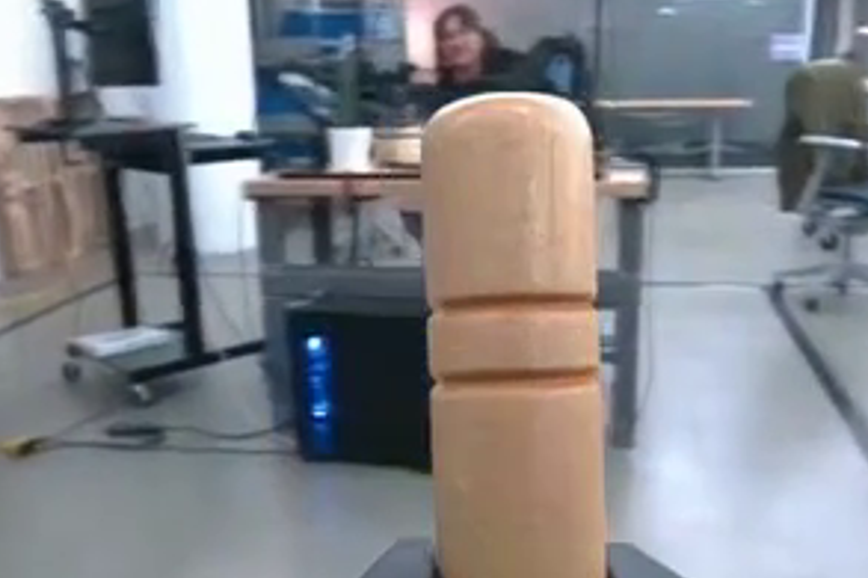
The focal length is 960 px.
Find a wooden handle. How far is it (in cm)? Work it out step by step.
Pixel: (511, 194)
Edge pixels: (438, 523), (604, 517)
Size in the image = √((604 − 438)² + (523 − 517)²) = 166 px
Real size ≈ 1.6 cm
Distance from the camera = focal length × real size / size in the image = 960 × 1.6 / 166 = 9.3 cm
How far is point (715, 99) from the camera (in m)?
5.092
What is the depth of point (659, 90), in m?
5.129
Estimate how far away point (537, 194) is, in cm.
9.1
